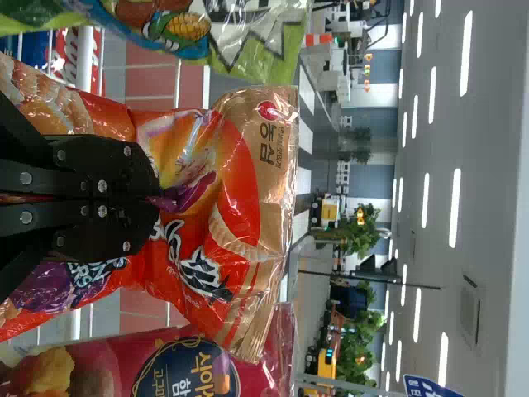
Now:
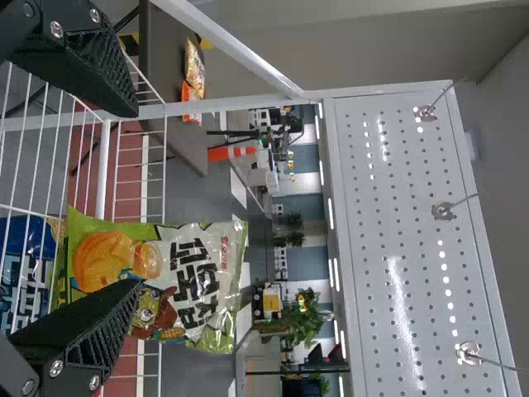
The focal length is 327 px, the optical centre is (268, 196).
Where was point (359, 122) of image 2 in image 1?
out of view
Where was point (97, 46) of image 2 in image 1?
moved
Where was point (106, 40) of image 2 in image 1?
out of view
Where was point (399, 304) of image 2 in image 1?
out of view
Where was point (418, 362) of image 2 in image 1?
out of view
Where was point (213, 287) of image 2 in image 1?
out of view
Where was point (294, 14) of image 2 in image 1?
out of view
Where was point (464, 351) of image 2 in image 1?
out of view
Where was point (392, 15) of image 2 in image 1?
out of view
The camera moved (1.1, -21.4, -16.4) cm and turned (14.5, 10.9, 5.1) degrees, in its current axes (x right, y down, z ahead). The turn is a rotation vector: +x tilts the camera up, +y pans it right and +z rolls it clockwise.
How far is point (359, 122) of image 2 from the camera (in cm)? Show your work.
Match in image 1: out of view, so can't triangulate
Depth ≈ 48.2 cm
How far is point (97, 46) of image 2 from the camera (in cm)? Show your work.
Match in image 1: it moved, so can't triangulate
Depth ≈ 11.7 cm
